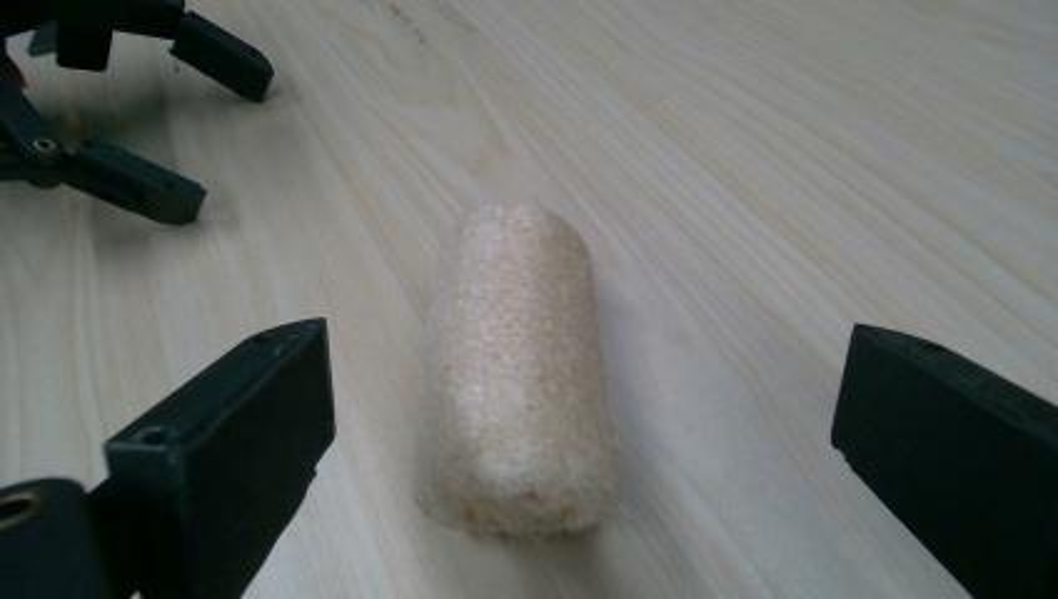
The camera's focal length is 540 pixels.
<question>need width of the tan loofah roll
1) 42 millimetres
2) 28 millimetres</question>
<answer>1</answer>
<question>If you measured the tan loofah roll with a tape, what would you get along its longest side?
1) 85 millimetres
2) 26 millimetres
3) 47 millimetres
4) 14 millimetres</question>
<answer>1</answer>
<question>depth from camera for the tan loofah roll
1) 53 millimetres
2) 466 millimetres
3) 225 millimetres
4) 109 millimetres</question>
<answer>4</answer>
